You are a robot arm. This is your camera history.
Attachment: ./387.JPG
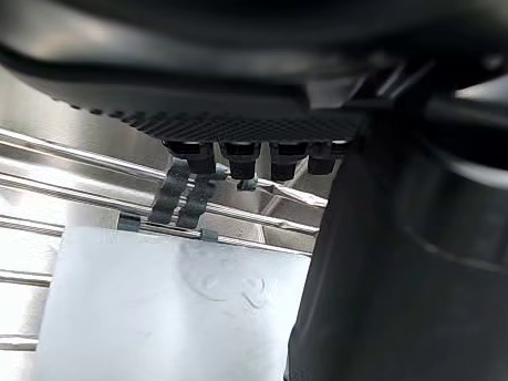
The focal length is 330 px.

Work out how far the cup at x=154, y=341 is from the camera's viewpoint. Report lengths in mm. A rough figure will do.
roughly 132 millimeters
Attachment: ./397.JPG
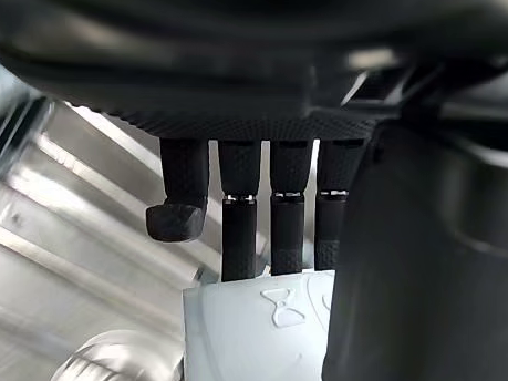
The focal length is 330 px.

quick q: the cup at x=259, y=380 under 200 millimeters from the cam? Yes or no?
yes
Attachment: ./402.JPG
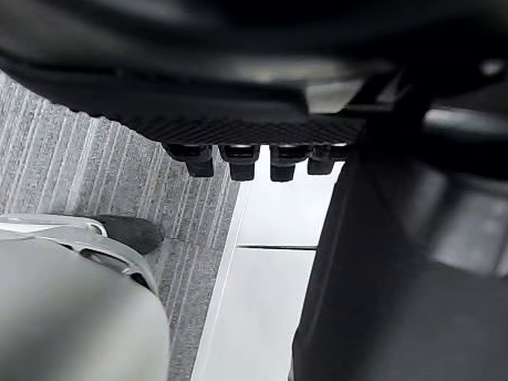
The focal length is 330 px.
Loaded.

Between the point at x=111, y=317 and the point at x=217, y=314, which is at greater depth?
the point at x=217, y=314
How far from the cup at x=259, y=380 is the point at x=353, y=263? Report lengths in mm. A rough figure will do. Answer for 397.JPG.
roughly 54 millimeters
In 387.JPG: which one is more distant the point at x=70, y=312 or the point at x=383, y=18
the point at x=70, y=312
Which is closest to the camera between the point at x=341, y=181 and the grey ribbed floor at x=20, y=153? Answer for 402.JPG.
the point at x=341, y=181
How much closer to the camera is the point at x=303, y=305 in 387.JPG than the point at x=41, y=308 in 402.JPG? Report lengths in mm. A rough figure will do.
52 millimeters
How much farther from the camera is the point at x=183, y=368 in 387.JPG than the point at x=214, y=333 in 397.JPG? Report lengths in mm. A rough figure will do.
33 millimeters
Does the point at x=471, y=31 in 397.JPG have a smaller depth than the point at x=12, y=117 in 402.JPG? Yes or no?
yes
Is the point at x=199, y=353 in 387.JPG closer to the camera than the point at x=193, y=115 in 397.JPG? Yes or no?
no
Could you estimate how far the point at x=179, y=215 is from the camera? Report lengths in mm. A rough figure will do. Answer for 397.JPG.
roughly 130 millimeters
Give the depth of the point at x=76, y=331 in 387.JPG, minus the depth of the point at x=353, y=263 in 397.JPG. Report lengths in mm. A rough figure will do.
65 millimeters
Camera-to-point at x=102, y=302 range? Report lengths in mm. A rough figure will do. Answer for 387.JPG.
roughly 132 millimeters
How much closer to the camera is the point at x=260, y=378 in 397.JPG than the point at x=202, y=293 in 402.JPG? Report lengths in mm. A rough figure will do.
531 millimeters
